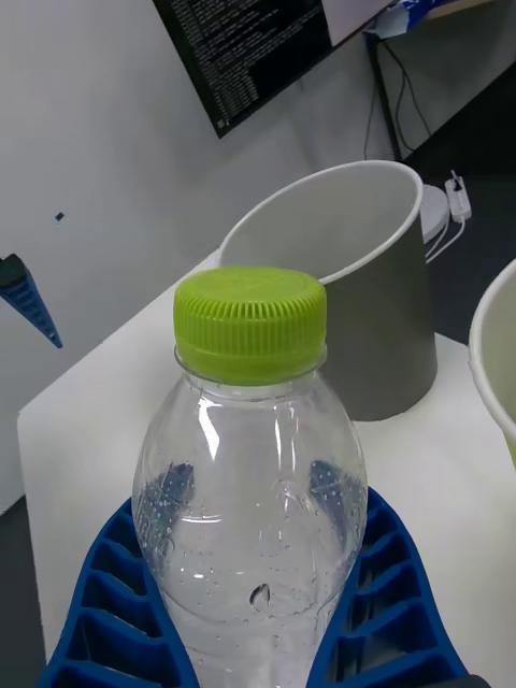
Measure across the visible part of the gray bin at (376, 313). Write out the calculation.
Physical span ≈ 25.7 cm
Edges: (289, 185), (436, 358)
Apparent span = √((436 - 289)² + (358 - 185)²) = 227 px
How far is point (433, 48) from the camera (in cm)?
213.4
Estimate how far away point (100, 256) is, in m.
1.685
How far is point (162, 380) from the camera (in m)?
0.741
